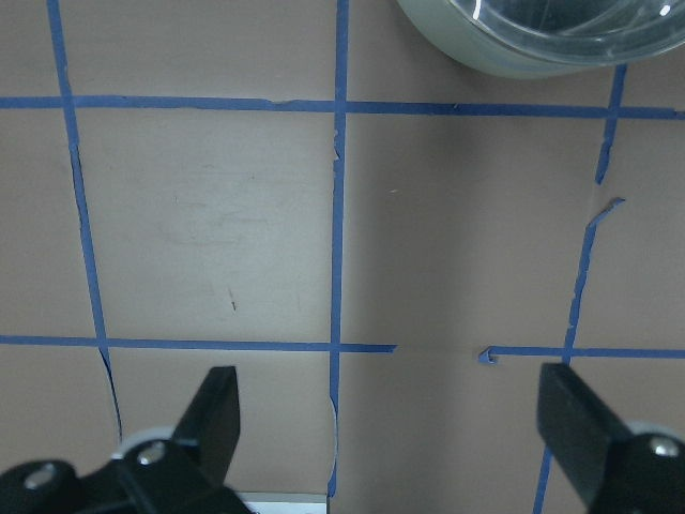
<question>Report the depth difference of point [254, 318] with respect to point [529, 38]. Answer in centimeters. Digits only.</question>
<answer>20.8</answer>
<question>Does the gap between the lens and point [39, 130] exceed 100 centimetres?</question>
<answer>No</answer>
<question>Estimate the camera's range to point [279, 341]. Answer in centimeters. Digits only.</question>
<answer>51.4</answer>
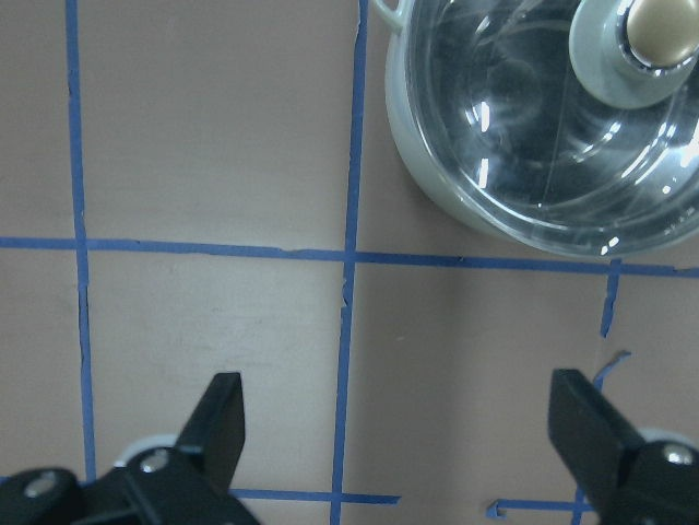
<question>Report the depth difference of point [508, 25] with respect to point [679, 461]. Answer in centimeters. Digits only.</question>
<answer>29.1</answer>
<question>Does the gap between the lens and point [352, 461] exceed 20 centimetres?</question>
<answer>Yes</answer>
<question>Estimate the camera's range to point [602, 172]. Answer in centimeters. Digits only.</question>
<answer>40.2</answer>
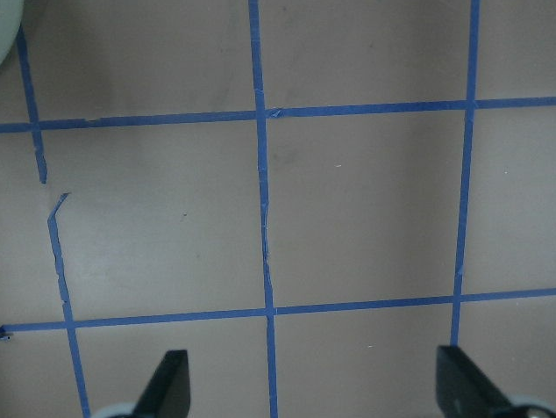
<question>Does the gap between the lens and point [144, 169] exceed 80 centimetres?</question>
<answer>No</answer>
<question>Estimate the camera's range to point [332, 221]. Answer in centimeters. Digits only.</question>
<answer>48.3</answer>
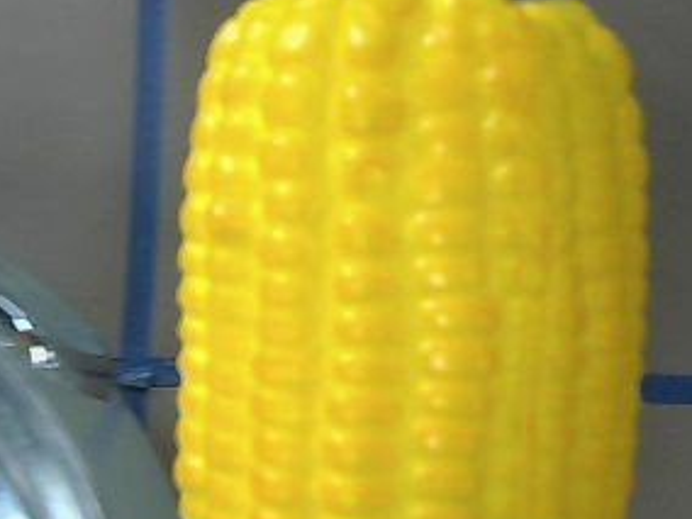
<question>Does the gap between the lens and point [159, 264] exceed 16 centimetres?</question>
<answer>Yes</answer>
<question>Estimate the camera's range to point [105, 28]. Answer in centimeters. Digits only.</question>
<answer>39.6</answer>
